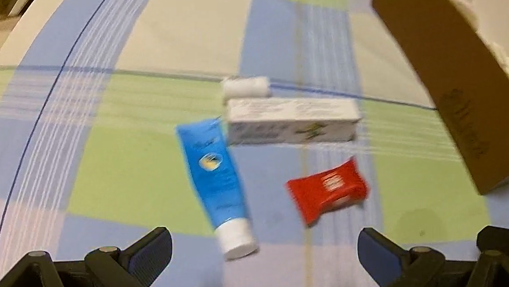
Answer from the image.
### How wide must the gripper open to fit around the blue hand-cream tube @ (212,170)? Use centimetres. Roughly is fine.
approximately 4 centimetres

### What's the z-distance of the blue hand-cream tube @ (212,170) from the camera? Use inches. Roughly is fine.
approximately 11 inches

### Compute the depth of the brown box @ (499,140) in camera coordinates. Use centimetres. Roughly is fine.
approximately 28 centimetres

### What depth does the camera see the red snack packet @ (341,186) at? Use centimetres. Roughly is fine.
approximately 27 centimetres

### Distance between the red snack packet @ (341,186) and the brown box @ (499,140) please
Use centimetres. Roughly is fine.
approximately 18 centimetres

